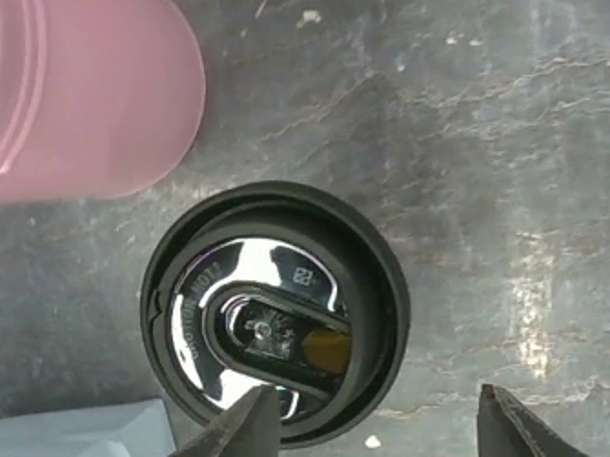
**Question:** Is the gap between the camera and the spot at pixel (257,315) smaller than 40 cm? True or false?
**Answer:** true

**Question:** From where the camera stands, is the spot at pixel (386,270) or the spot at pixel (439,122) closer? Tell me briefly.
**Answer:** The spot at pixel (386,270), by the look of it.

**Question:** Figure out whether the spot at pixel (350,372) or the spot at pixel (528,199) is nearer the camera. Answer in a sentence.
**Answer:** Pretty sure it's the spot at pixel (350,372).

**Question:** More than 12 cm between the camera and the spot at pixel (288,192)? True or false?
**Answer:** true

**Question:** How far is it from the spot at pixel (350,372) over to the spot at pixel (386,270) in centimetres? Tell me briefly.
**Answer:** 3 cm or so.

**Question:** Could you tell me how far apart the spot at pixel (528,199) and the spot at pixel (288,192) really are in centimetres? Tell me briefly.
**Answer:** About 14 cm, straight-line.

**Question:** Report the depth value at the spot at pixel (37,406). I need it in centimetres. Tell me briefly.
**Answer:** Roughly 38 cm from the viewpoint.

